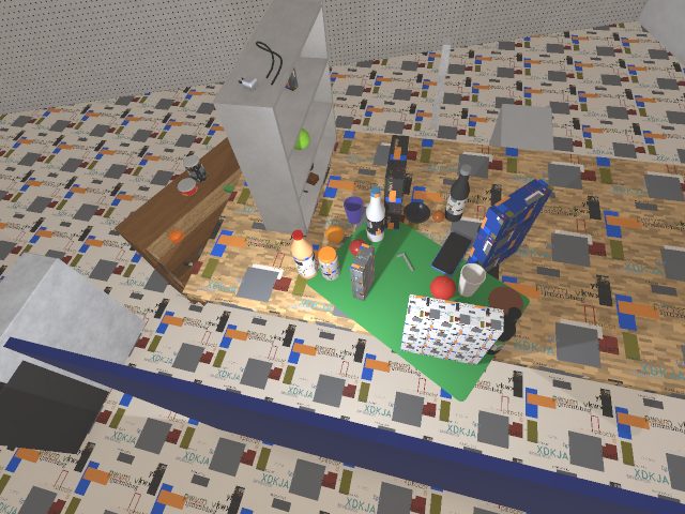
Prompt: What's the camera's distance to the spot at pixel [247, 456]? Reply in plain English.
Response: That's 1.66m.

Prompt: Work out how far the box located at [363, 271] is from the spot at pixel [426, 218]. Reply in plain English.
Response: Around 0.40m.

Prompt: Is the box located at [363, 271] or the bottle located at [458, 195] the nearer one? Reply in plain English.
Response: Going with the box.

Prompt: what's the gap in depth from the spot at pixel [426, 218] to the spot at pixel [79, 462]
Reply in plain English.
Response: The spot at pixel [79, 462] is farther by 0.38m.

Prompt: How far into the scene is the cup located at [353, 206], counting from the camera? Reply in plain English.
Response: Looks like 1.34m.

Prompt: The cup located at [353, 206] and the bottle located at [458, 195]: distance? Reply in plain English.
Response: Best guess: 0.36m.

Prompt: How far away does the spot at pixel [286, 9] sit from the point where this was shot? Reply in plain English.
Response: About 1.13m from the camera.

Prompt: I want to know how far the spot at pixel [301, 112] is from the spot at pixel [247, 456]. Reply in plain English.
Response: 1.44m

